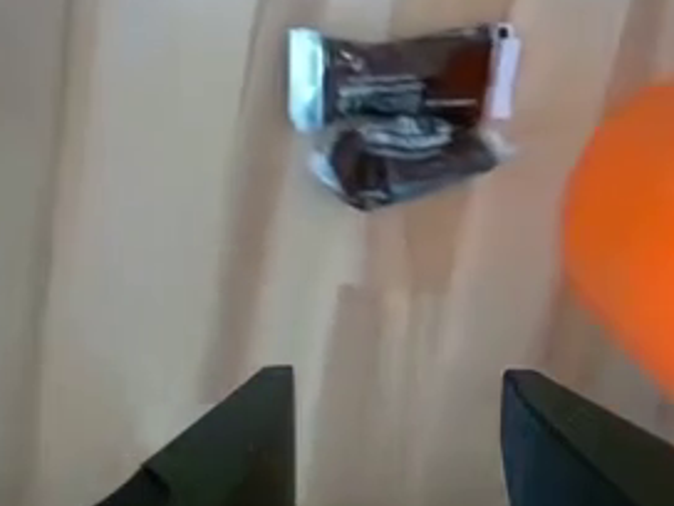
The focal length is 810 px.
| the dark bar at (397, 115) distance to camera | 0.259 m. |
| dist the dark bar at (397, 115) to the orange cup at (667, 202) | 0.086 m. |
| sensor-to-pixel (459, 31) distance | 0.265 m. |
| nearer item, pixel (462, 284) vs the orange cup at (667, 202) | The orange cup at (667, 202). |
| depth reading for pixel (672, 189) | 0.236 m. |
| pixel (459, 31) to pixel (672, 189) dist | 0.085 m. |
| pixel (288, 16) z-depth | 0.252 m. |
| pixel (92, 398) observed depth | 0.270 m. |
